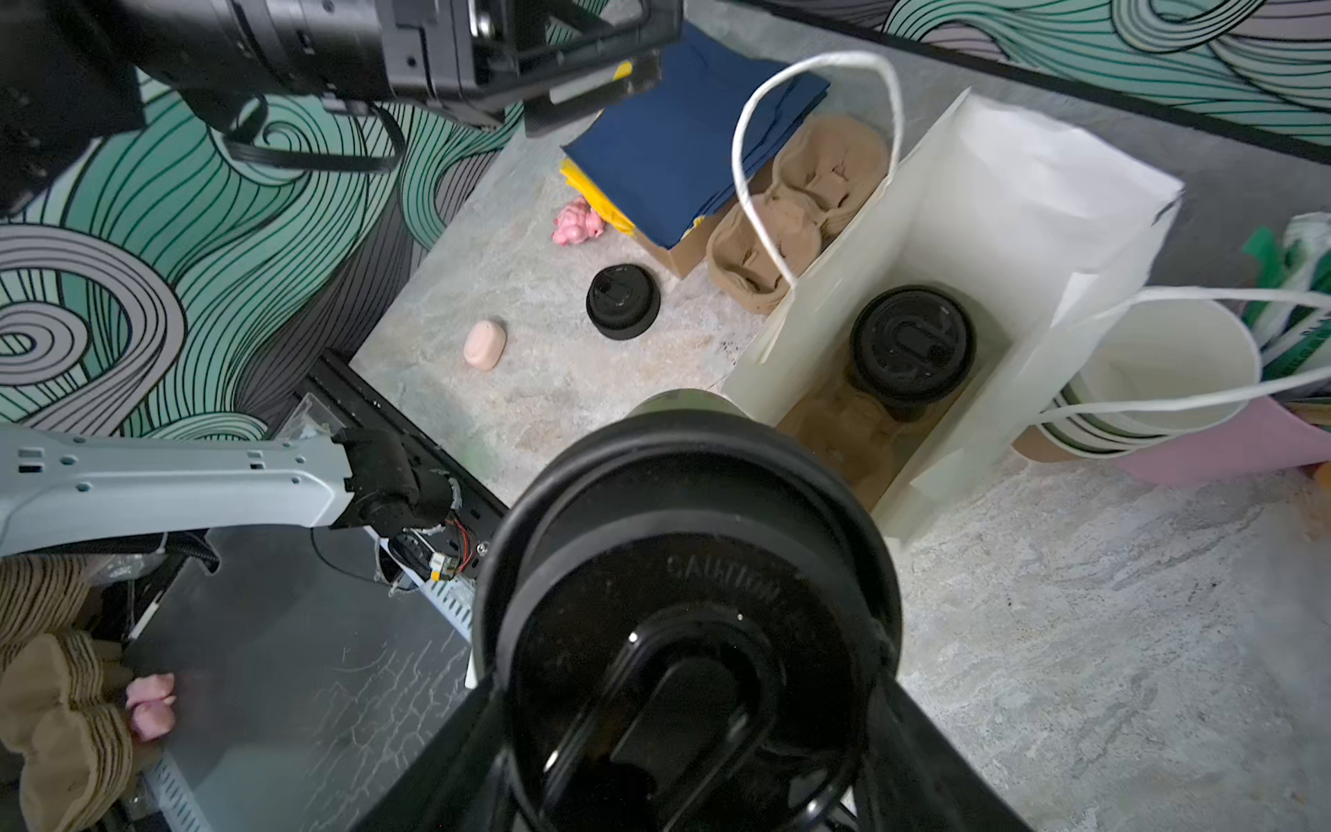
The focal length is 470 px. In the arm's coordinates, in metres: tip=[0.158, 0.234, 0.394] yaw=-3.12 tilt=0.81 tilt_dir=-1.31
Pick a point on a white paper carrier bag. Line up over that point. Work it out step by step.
White paper carrier bag: pixel (1023, 218)
Going straight down, the gripper lands at: (679, 676)
Error right in the picture ≈ 0.168 m
Error up in the picture ≈ 0.205 m
Picture right, in the arm's axes = (cos(yaw), sin(yaw)) = (cos(-3.12), sin(-3.12)) = (-1.000, -0.022)
Picture up, in the arm's axes = (-sin(yaw), cos(yaw)) = (0.022, -1.000)
Move = error right · picture right + error up · picture up = 0.168 · (-1.000, -0.022) + 0.205 · (0.022, -1.000) = (-0.163, -0.209) m
Goal = tip + move = (0.158, 0.234) + (-0.163, -0.209) = (-0.005, 0.025) m
Distance to move = √((-0.163)² + (-0.209)²) = 0.265 m
Already lined up (within 0.02 m)? 0.265 ≥ 0.02, so no
